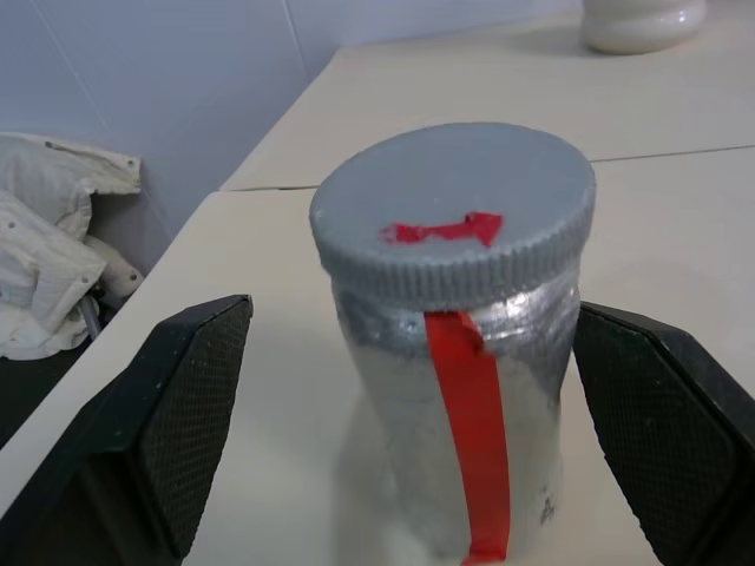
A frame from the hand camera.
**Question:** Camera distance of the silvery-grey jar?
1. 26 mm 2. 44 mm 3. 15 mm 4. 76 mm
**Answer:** 4

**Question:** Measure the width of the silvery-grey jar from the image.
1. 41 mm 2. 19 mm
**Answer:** 1

